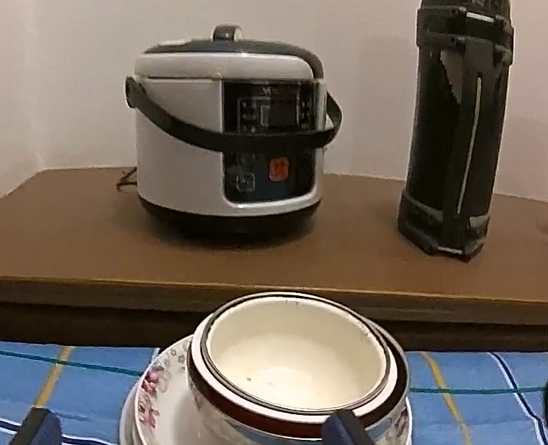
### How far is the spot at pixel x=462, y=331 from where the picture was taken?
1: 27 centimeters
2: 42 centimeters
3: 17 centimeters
2

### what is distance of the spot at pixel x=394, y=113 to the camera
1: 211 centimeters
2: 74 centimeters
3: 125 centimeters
2

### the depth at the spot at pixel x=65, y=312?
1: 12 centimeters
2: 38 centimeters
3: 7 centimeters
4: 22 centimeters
2

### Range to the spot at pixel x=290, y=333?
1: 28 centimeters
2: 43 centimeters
1

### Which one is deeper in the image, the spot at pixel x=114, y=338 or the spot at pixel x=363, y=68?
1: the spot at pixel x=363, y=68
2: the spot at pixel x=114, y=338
1

